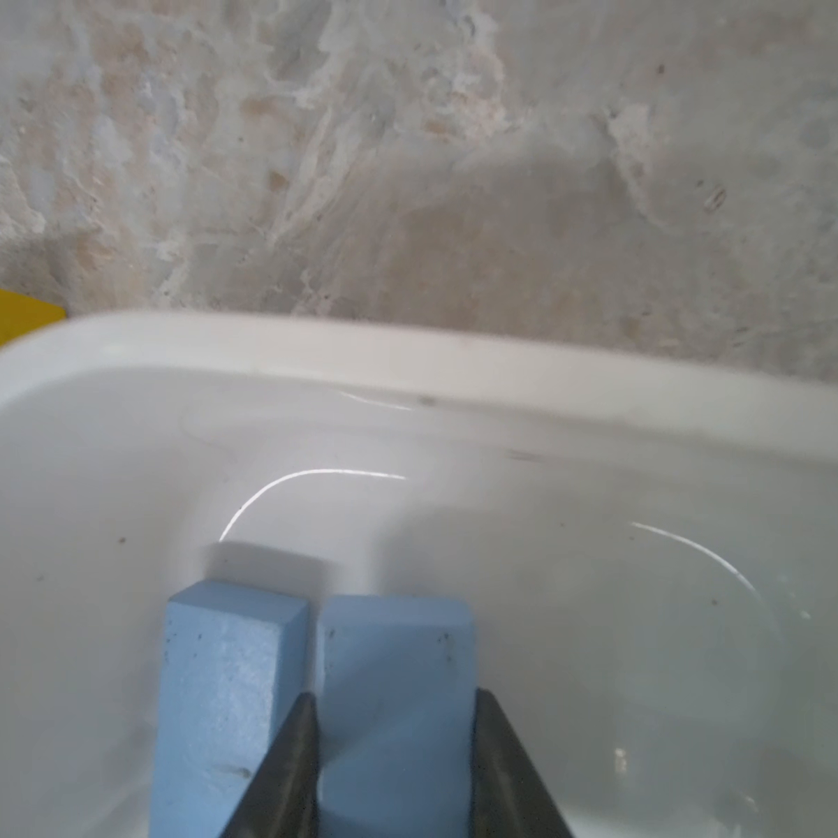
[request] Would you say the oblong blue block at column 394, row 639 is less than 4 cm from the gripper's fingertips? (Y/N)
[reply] Y
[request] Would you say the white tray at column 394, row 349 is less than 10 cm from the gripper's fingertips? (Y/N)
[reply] Y
